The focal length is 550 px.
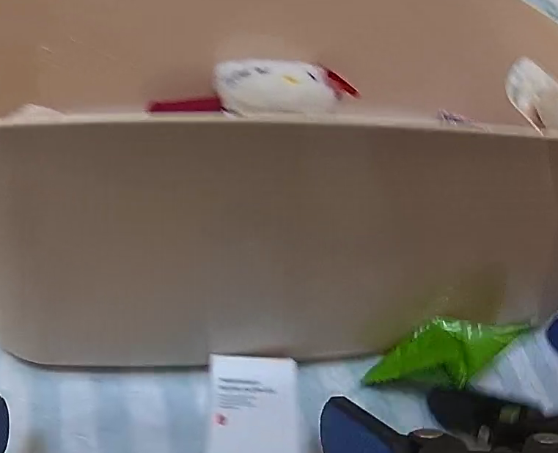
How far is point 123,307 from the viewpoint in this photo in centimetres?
16.1

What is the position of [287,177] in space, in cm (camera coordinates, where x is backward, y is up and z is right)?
(-13.1, 1.2, 0.2)

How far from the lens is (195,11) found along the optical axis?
290 millimetres

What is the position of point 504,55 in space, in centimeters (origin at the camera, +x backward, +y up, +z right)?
(-30.1, 10.3, 14.0)

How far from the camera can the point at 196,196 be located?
0.131m

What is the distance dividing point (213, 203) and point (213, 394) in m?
0.079

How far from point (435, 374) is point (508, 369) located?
0.052 m

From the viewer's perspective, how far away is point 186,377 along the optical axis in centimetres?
19.5

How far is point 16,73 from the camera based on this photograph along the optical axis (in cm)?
25.4

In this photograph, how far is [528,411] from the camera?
0.159 meters

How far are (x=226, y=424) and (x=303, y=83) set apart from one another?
0.192 m

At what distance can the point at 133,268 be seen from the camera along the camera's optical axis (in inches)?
5.80

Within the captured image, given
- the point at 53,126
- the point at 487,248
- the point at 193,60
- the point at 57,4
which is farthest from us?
the point at 193,60

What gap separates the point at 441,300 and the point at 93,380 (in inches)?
5.11

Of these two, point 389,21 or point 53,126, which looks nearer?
point 53,126

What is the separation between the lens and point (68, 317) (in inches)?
6.33

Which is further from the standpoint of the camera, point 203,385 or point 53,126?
point 203,385

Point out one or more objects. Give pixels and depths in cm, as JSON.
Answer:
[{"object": "white carton", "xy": [254, 442], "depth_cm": 17.3}, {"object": "beige plastic bin", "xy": [240, 248], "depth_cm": 14.7}, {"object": "green crumpled wrapper", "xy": [438, 354], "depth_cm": 18.9}]
